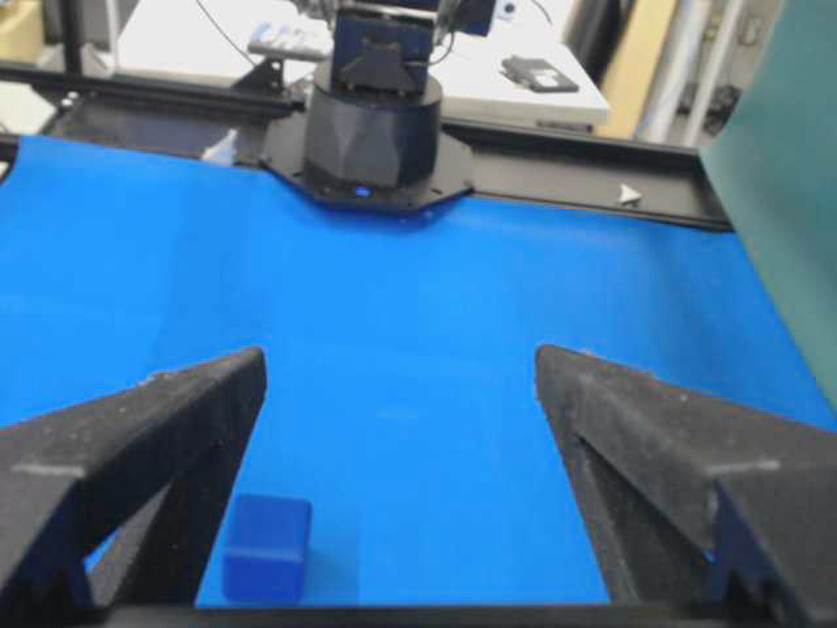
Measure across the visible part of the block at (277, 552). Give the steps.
Actual size ≈ 3.7 cm
Edge pixels: (227, 548), (306, 555)
Size in the image = sqrt((306 - 227)^2 + (555 - 548)^2) = 79 px
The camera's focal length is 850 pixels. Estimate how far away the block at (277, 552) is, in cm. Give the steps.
Depth = focal length * actual size / size in the image = 850 * 3.7 / 79 = 39.8 cm
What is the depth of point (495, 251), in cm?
73.2
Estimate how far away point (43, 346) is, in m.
0.556
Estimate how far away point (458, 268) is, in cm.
70.3
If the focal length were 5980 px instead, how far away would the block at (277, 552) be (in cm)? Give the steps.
Depth = focal length * actual size / size in the image = 5980 * 3.7 / 79 = 280.1 cm
